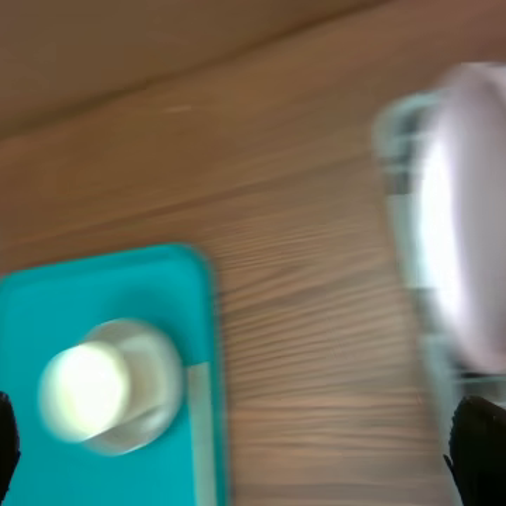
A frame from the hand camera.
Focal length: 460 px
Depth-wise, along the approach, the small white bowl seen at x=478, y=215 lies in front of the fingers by 18.4 cm.
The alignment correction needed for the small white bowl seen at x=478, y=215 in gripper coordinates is 14.6 cm right and 2.2 cm down.
